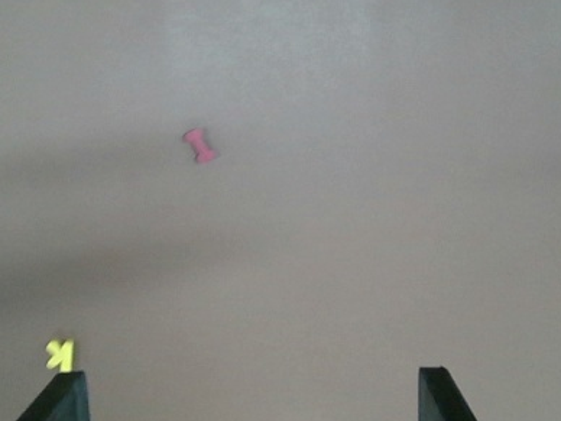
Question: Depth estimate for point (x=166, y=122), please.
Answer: around 512mm

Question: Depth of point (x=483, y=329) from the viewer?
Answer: around 610mm

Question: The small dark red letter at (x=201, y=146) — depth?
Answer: around 519mm

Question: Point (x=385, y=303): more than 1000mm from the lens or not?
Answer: no

